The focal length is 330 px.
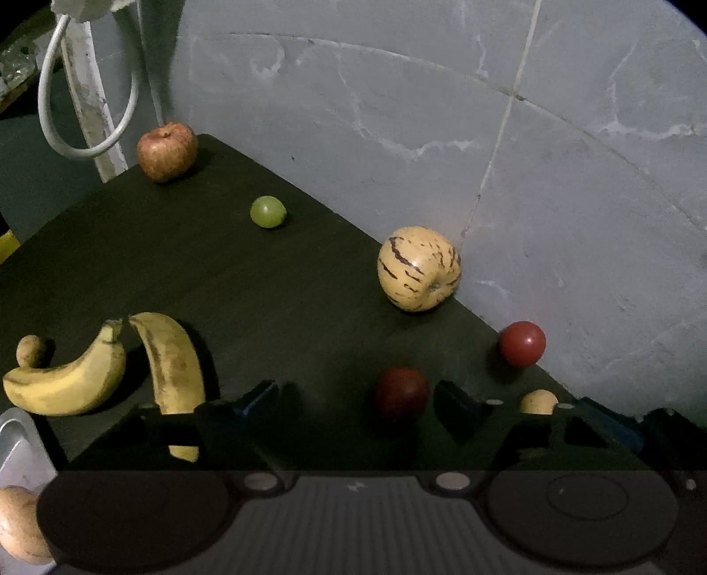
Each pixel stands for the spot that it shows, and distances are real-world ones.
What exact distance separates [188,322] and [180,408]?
0.077 m

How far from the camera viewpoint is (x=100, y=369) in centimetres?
14.0

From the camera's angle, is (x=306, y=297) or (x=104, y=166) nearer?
(x=306, y=297)

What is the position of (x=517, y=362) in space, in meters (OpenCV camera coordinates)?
(0.099, 0.035, 0.187)

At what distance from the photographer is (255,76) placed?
0.769 ft

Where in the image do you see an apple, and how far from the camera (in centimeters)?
(167, 151), 25.7 centimeters

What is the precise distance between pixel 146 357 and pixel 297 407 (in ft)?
0.355

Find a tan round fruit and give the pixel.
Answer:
(18, 531)

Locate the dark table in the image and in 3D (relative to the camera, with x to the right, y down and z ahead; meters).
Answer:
(248, 283), at (-0.078, -0.015, 0.224)

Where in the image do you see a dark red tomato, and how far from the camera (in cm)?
(402, 392), 16.0 cm

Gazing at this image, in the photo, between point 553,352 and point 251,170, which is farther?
point 251,170

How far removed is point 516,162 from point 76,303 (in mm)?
329

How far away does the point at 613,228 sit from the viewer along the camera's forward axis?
12.2 cm

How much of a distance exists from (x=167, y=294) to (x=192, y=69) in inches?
12.18

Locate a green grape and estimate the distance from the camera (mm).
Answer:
(267, 211), 242 mm

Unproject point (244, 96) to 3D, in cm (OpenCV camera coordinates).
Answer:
(-11.3, -20.7, 26.4)

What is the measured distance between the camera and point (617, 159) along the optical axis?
10.2 cm

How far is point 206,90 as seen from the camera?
0.303 metres

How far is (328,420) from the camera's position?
0.573ft

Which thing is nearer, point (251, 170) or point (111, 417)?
point (111, 417)

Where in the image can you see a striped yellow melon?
(419,269)

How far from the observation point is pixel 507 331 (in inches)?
7.66

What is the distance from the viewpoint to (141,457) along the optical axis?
0.193 ft
